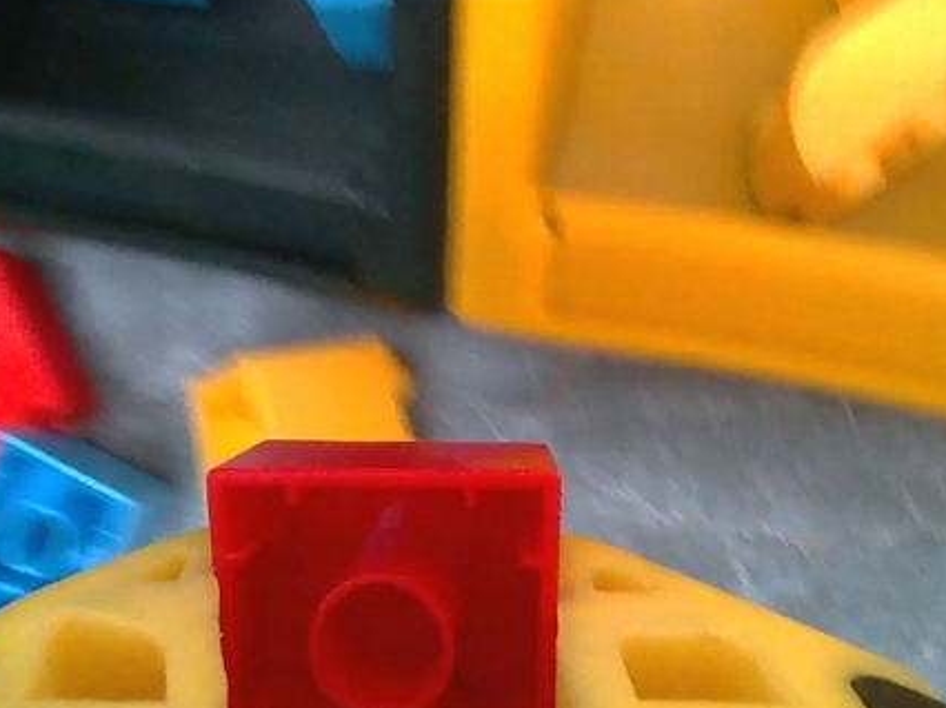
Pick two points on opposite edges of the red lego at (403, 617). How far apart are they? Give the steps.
True size ≈ 2.8 cm
Edges: (218, 617), (558, 617)
Apparent size = 558 - 218 = 340 px
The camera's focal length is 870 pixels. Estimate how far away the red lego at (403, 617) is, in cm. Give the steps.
Depth = focal length * true size / apparent size = 870 * 2.8 / 340 = 7.2 cm
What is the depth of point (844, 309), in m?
0.13
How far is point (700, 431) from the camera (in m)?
0.17
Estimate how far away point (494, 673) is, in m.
0.07
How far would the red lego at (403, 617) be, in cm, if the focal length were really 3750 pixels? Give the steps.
Depth = focal length * true size / apparent size = 3750 * 2.8 / 340 = 30.9 cm
